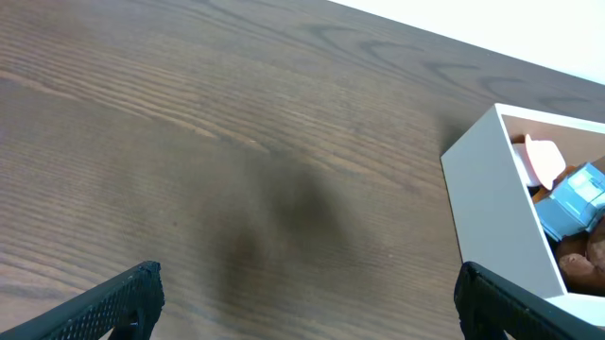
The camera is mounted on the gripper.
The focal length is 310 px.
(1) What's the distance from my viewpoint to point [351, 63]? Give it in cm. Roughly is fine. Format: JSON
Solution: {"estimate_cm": 46}
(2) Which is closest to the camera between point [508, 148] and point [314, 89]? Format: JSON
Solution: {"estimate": "point [508, 148]"}
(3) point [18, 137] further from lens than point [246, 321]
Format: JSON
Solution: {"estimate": true}
